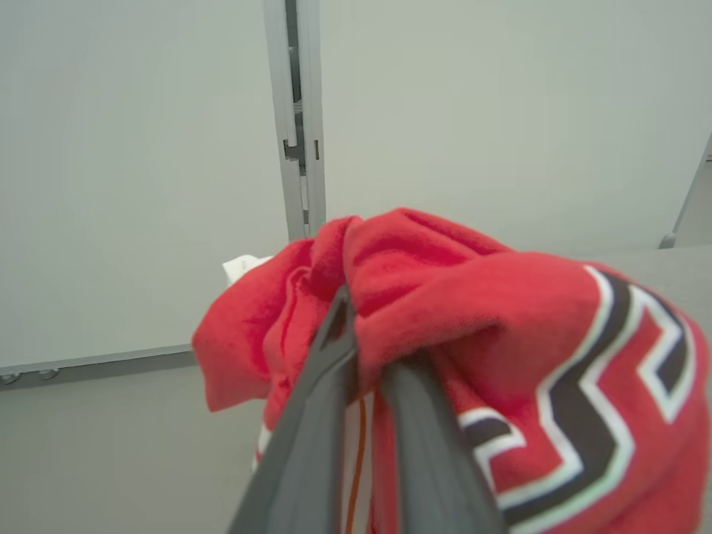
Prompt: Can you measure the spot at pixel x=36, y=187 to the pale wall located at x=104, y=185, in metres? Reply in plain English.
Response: Straight-line distance, the spot at pixel x=36, y=187 to the pale wall located at x=104, y=185: 0.109 metres.

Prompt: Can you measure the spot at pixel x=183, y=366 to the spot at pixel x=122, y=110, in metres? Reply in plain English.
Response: Straight-line distance, the spot at pixel x=183, y=366 to the spot at pixel x=122, y=110: 0.557 metres.

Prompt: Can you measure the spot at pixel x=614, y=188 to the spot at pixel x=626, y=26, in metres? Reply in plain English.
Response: Straight-line distance, the spot at pixel x=614, y=188 to the spot at pixel x=626, y=26: 0.341 metres.

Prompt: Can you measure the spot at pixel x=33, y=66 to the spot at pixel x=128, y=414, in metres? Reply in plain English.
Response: Straight-line distance, the spot at pixel x=33, y=66 to the spot at pixel x=128, y=414: 0.639 metres.

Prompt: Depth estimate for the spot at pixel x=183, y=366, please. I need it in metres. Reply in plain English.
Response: From the lens, the spot at pixel x=183, y=366 is about 0.847 metres away.

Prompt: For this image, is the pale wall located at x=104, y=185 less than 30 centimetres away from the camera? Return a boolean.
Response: False

